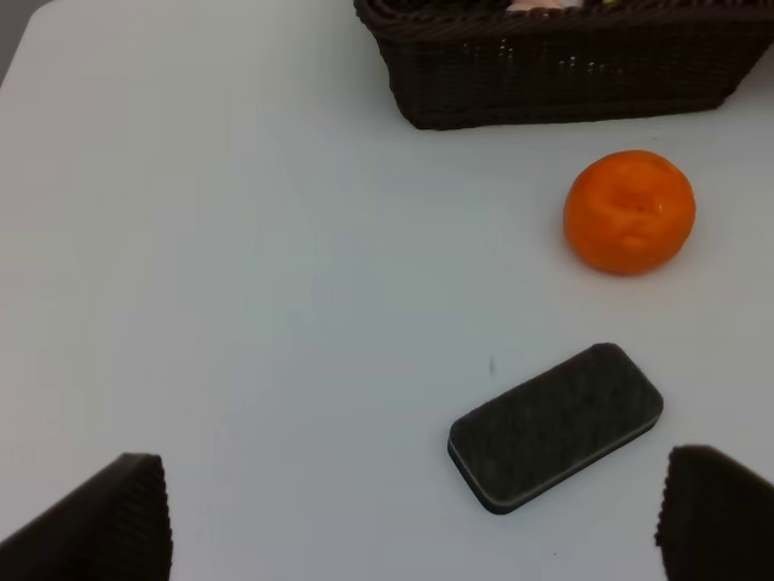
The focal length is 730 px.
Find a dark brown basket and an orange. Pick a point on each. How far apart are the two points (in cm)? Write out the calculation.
Dark brown basket: at (472, 63), depth ≈ 46.4 cm
Orange: at (630, 208), depth ≈ 42.2 cm
Difference in the image plane ≈ 12.9 cm
Depth difference = 46.4 - 42.2 = 4.2 cm
Straight-line distance = sqrt(difference in the image plane^2 + depth difference^2) = sqrt(12.9^2 + 4.2^2) = 13.6 cm
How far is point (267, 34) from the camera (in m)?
0.58
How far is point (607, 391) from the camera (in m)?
0.39
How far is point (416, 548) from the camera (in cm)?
36.0
